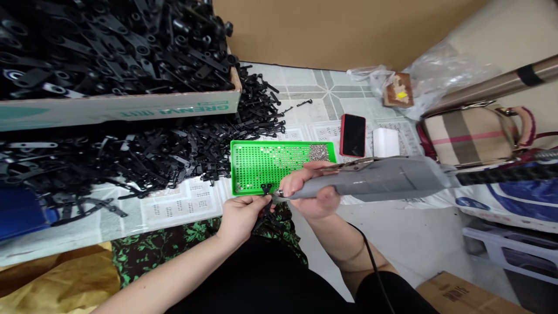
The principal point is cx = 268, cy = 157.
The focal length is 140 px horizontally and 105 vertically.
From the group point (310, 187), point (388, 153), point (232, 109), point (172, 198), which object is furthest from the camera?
point (388, 153)

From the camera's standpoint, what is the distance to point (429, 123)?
1.448 feet

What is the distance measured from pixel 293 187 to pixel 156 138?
0.23 m

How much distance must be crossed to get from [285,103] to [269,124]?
10.8 centimetres

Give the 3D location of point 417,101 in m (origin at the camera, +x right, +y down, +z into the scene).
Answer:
(0.469, -0.236, 0.428)

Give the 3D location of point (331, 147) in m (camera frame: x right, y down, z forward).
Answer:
(0.154, -0.036, 0.336)

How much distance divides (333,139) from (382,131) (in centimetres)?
15.3

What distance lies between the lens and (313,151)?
34.5cm

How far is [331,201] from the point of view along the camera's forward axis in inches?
5.38

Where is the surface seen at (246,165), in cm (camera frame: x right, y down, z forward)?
(-5.1, 2.2, 30.3)

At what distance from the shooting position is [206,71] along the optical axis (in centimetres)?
14.2

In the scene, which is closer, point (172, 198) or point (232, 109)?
point (232, 109)

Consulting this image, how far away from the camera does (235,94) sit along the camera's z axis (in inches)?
6.17

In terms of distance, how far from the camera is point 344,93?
0.42 meters

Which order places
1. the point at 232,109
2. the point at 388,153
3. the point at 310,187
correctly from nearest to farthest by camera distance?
the point at 310,187, the point at 232,109, the point at 388,153

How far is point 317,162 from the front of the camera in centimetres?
16.6

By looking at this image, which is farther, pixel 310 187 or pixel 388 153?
pixel 388 153

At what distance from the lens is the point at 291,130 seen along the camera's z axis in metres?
0.36

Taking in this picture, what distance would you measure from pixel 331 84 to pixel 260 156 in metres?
0.37

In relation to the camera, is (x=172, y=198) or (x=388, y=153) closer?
(x=172, y=198)

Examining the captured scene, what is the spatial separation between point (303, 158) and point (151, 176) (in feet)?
1.04

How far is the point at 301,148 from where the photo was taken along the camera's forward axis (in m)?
0.34

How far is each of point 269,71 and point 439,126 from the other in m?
0.57
